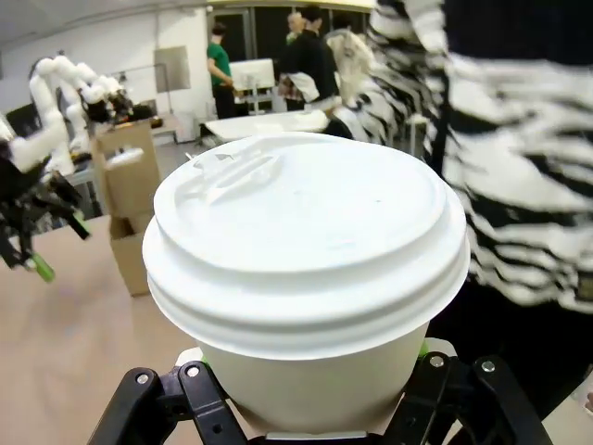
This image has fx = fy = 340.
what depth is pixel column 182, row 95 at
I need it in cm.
558.9 centimetres

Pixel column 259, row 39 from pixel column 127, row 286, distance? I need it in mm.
6486 millimetres

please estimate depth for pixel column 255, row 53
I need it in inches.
229.1 inches

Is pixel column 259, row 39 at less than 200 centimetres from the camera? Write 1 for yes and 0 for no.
0

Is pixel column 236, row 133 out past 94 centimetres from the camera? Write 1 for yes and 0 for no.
1

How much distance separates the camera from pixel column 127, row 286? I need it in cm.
44.8 centimetres

